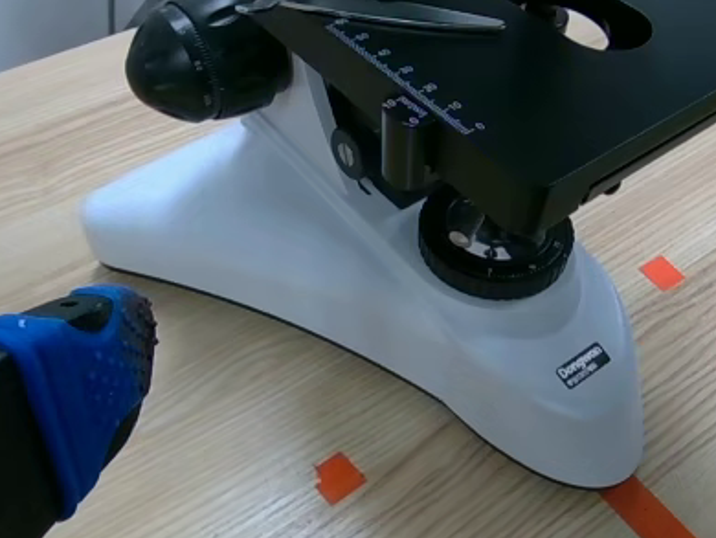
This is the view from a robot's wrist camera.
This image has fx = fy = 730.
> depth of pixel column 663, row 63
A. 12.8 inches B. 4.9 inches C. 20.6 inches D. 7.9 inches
D
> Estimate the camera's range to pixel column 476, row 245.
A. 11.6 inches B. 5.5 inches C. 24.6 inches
A
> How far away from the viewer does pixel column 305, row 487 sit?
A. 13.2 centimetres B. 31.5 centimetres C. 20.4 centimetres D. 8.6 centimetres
B
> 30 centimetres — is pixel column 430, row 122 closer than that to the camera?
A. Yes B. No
A
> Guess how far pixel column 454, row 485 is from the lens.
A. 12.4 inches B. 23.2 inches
A
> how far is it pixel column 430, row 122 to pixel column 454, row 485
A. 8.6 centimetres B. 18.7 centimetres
B
